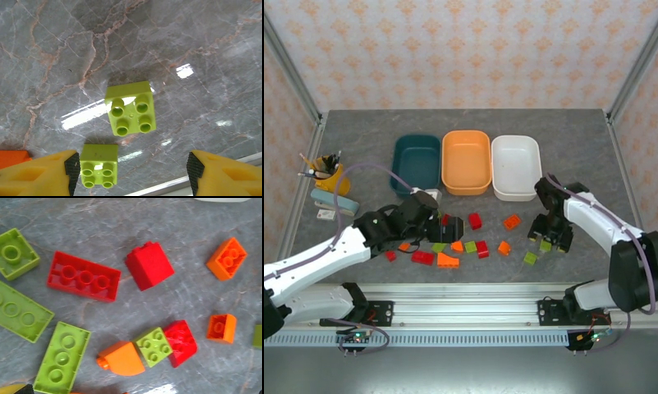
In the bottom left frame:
Q: What is the distance between the camera and the long red brick at column 83, row 277? Tell me briefly.
A: 22.3 centimetres.
Q: What is the distance between the camera and the lime square brick at column 154, row 346? Tell me briefly.
A: 23.6 centimetres.
Q: What is the distance between the camera and the point at column 240, row 377? Tell me briefly.
A: 29.6 centimetres.
